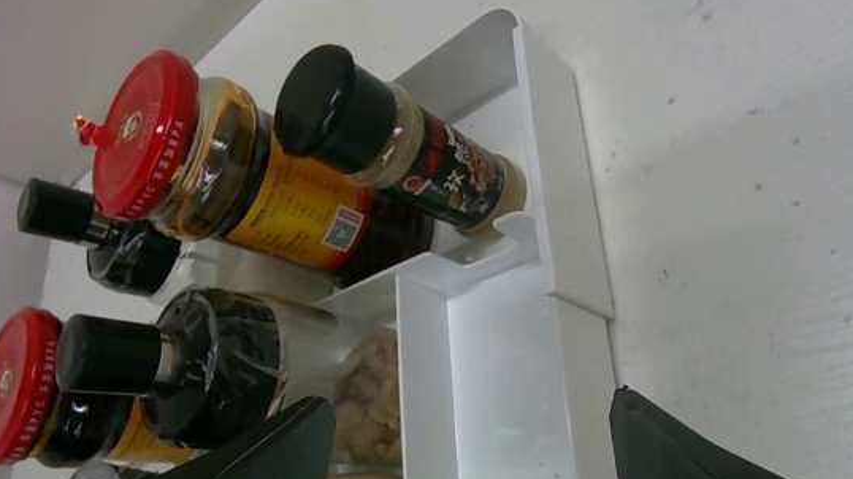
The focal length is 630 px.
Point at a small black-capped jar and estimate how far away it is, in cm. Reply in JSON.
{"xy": [341, 118], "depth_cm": 20.8}
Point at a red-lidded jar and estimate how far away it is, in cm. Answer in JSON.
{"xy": [191, 160], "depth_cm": 22.1}
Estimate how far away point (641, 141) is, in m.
0.25
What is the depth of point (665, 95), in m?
0.25
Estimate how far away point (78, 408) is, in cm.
24.8
